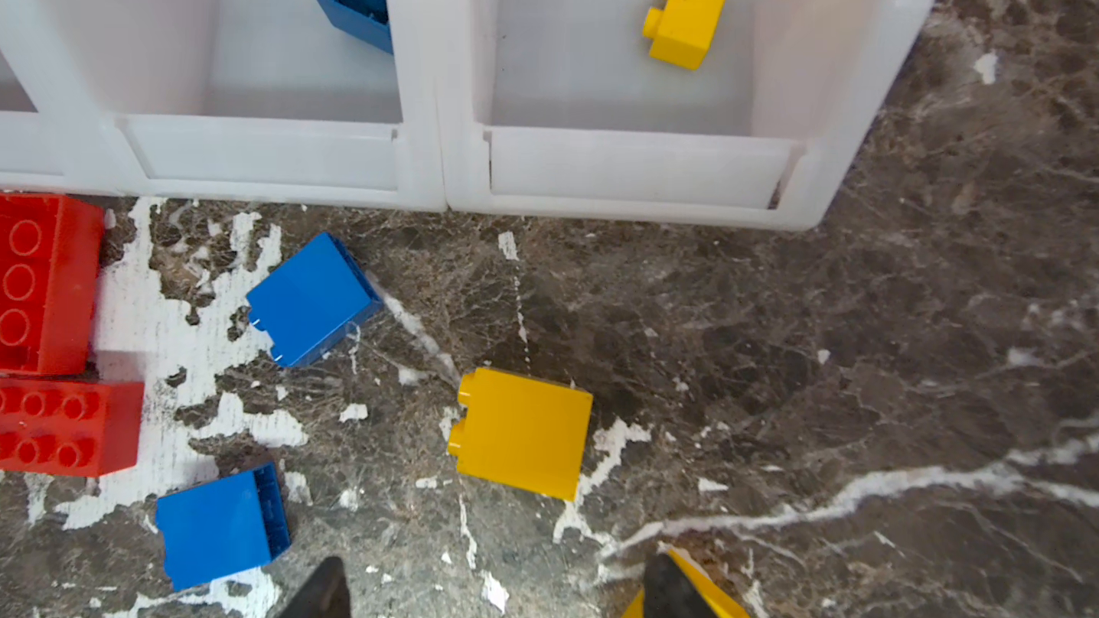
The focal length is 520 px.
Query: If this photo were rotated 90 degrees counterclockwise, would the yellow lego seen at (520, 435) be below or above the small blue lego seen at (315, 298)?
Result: Above
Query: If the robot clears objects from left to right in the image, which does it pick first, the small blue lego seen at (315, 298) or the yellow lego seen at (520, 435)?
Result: The small blue lego
